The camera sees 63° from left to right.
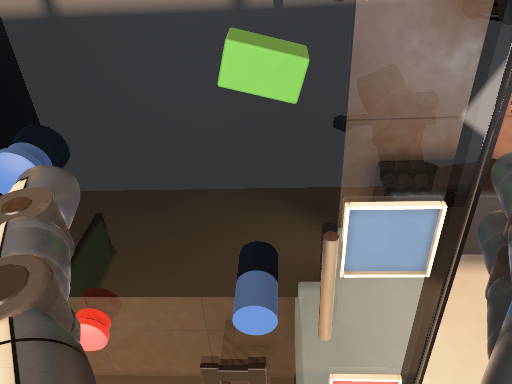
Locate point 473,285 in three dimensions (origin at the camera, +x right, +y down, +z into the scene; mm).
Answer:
(580, 249, 1114)

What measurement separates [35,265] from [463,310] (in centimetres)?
114.8

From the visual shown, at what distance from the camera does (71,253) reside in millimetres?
126

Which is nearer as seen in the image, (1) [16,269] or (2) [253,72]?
(1) [16,269]

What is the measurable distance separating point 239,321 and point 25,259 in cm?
37.1

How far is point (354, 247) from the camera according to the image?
1.439 feet

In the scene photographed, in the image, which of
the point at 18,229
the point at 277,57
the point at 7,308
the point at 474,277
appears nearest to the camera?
the point at 7,308

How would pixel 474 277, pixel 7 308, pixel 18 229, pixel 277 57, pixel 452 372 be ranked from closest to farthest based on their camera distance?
pixel 7 308
pixel 18 229
pixel 277 57
pixel 452 372
pixel 474 277

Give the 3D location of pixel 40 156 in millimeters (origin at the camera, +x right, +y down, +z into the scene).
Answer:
(-199, -33, 385)

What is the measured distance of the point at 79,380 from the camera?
0.244ft

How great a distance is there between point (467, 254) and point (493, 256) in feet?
3.802

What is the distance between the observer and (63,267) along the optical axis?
10.6 cm

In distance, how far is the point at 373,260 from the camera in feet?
1.470

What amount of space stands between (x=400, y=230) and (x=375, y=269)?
5.8 centimetres

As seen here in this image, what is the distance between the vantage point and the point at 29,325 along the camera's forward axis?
0.080 meters

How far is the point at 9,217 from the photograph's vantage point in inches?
4.41

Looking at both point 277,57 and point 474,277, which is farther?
point 474,277

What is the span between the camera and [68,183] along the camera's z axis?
0.441 feet

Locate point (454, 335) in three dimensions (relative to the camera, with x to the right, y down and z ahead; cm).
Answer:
(47.1, 34.0, 99.1)

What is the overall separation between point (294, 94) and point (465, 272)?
1.047 meters

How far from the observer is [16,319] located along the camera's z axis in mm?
80

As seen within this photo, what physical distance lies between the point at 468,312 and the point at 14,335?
1157mm
